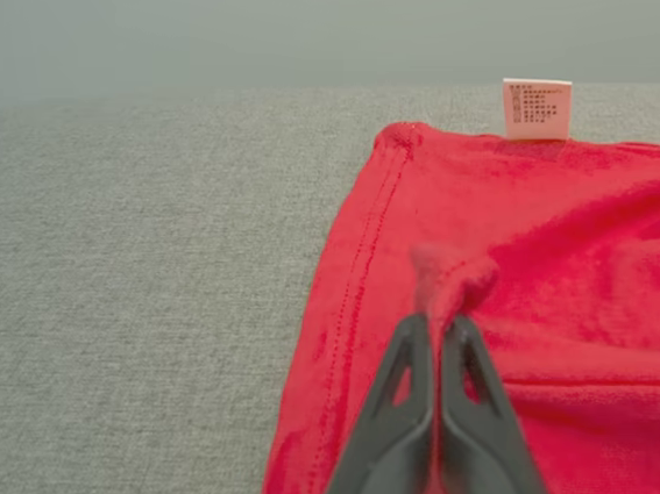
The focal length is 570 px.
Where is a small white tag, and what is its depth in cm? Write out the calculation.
Pixel: (534, 98)
Edge pixels: (504, 108), (570, 110)
Size in the image = √((570 - 504)² + (110 - 108)²) = 66 px
True size ≈ 2.6 cm
Distance from the camera = focal length · true size / size in the image = 570 · 2.6 / 66 = 22.5 cm
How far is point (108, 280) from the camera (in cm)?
19.9
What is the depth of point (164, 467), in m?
0.145
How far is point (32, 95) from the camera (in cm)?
62.9
